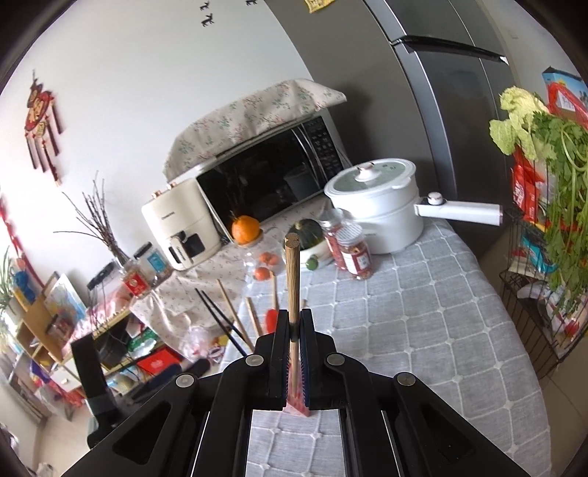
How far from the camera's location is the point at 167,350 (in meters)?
0.915

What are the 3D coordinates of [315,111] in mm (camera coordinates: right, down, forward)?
(61, -444, 577)

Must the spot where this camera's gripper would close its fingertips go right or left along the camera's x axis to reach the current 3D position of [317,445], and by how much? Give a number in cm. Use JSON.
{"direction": "right", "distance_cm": 3.0}

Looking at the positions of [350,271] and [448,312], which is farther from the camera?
[350,271]

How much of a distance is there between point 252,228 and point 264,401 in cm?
55.0

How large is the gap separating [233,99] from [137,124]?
446 mm

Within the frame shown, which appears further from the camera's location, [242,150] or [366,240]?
[242,150]

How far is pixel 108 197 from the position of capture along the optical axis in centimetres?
75.8

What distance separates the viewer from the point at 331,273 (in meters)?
0.557

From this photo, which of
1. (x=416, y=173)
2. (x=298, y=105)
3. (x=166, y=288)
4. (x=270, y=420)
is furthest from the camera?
(x=166, y=288)

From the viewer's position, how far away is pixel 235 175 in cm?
62.6

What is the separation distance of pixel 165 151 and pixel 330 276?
0.849 m

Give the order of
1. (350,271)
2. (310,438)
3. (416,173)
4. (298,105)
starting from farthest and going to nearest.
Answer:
(416,173) → (298,105) → (350,271) → (310,438)

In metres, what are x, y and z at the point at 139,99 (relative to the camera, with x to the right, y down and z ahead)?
(-0.684, -0.698, 0.626)

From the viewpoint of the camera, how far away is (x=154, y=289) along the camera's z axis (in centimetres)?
73.4

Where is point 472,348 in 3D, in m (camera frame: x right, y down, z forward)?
(0.273, 0.139, 0.249)

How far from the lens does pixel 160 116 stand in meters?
0.700

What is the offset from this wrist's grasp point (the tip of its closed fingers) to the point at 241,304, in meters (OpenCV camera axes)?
(-0.152, 0.093, 0.484)

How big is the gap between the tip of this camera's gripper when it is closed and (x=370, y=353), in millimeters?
277

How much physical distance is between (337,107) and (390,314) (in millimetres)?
840

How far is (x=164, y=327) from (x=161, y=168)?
26.45 inches

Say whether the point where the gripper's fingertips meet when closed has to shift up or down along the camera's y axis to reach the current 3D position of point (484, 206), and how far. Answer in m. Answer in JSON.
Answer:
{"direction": "up", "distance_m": 0.142}

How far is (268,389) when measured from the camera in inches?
2.78

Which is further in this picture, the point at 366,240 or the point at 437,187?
the point at 437,187

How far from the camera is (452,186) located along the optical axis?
1.629 feet

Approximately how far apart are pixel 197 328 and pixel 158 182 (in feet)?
2.094

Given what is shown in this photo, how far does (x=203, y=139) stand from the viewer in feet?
1.750
